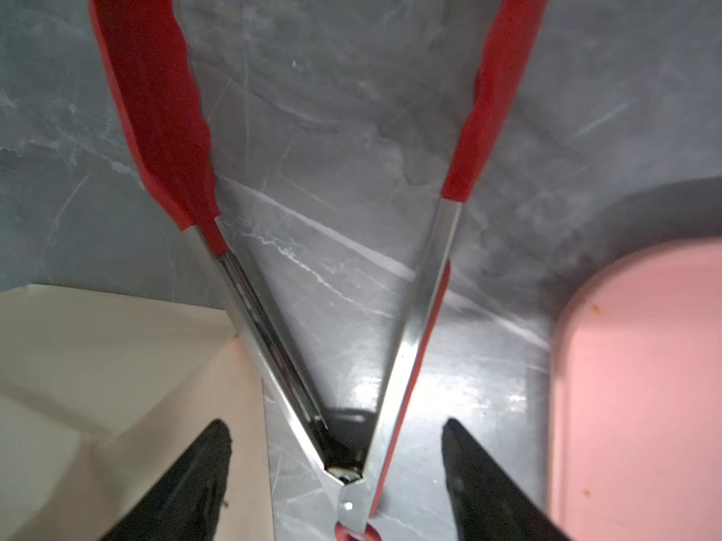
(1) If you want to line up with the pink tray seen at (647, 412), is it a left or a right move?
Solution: Right
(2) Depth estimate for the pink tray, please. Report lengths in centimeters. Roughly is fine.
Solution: 11 cm
